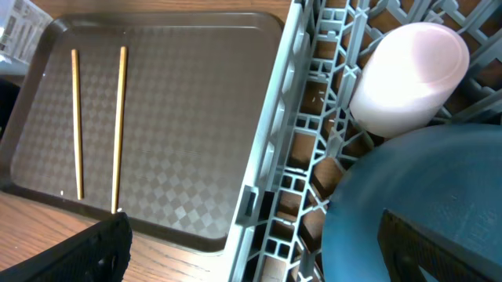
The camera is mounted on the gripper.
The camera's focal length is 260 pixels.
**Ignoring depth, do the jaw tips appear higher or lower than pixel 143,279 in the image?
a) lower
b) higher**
b) higher

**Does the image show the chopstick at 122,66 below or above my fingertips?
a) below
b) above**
b) above

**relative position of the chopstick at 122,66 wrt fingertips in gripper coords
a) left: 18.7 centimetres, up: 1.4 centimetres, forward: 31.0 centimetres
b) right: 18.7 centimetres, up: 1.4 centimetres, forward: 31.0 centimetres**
a) left: 18.7 centimetres, up: 1.4 centimetres, forward: 31.0 centimetres

